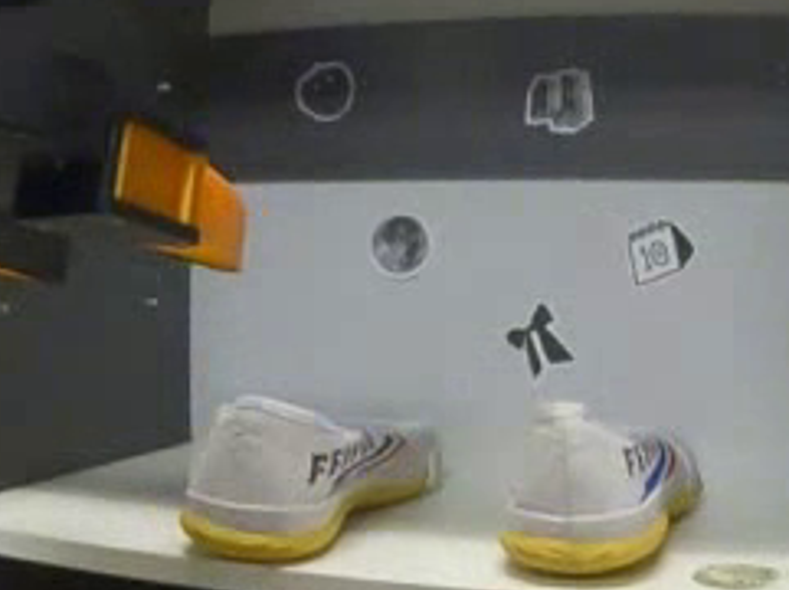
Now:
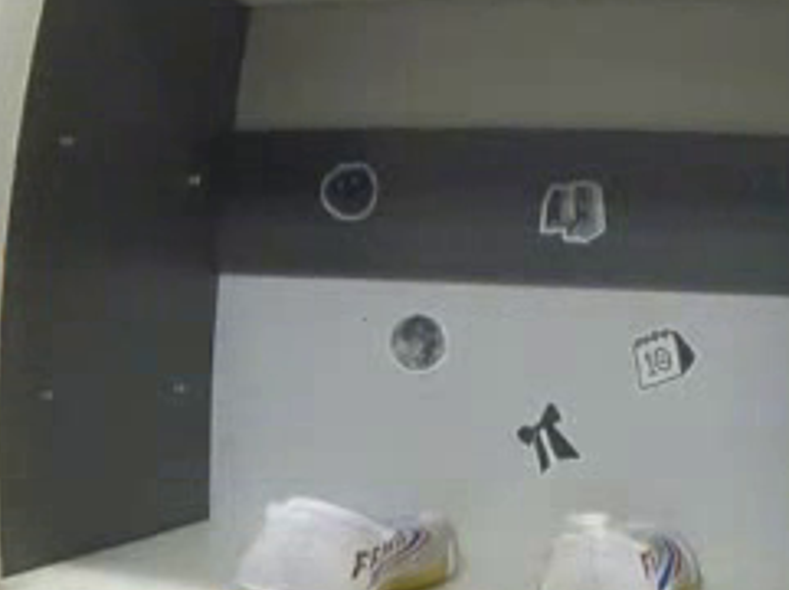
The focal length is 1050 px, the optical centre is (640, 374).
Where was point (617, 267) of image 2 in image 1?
[608, 158]
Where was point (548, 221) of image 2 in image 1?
[533, 112]
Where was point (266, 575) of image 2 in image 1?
[214, 482]
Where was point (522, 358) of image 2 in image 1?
[510, 257]
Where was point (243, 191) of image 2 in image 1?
[215, 97]
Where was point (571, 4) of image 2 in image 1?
out of view
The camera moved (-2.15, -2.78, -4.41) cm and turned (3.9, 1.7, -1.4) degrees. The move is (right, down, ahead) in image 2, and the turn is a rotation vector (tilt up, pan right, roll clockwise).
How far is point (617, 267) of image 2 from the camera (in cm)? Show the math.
In image 1: (608, 158)
Lens distortion: too large to triangulate
Estimated depth: about 70.9 cm
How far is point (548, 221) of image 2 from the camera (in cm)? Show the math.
In image 1: (533, 112)
Lens distortion: too large to triangulate
Estimated depth: about 71.1 cm
